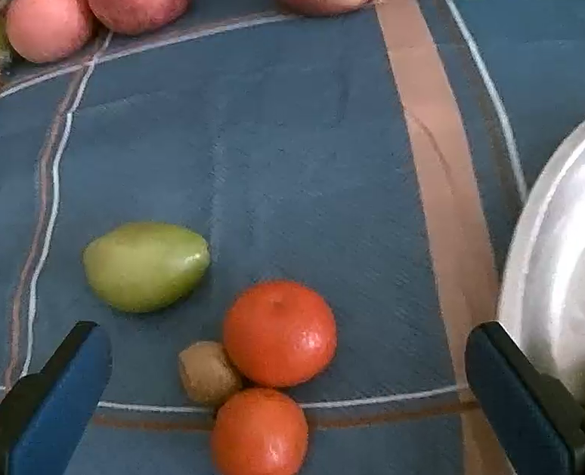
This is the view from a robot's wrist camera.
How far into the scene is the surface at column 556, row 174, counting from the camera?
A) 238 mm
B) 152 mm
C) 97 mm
B
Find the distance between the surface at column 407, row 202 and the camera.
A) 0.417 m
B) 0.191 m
B
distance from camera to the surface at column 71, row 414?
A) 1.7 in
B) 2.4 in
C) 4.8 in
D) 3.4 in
D
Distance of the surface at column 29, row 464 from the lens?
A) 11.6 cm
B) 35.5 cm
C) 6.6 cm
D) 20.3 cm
C
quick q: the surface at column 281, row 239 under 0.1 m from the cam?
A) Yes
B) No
B
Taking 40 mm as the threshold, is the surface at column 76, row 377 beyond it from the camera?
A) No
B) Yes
B
